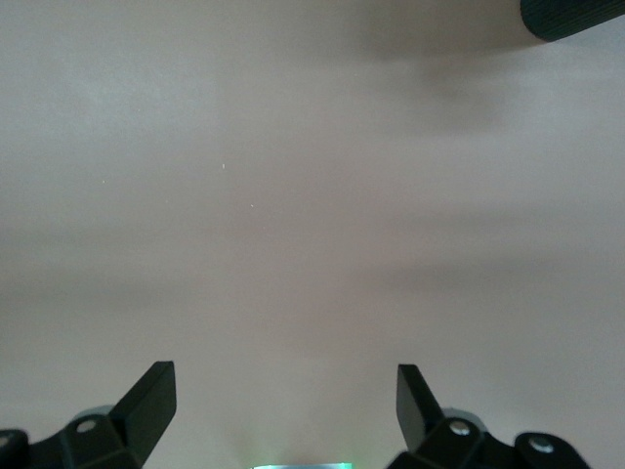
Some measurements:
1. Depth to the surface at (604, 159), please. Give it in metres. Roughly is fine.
Roughly 0.54 m.
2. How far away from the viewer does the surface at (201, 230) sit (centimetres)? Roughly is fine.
Roughly 56 cm.
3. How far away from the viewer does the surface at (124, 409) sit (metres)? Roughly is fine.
Roughly 0.11 m.
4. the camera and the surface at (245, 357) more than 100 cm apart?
No.
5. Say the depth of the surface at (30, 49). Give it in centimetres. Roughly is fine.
Roughly 49 cm.
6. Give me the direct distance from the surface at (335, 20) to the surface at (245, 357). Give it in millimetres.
Roughly 513 mm.
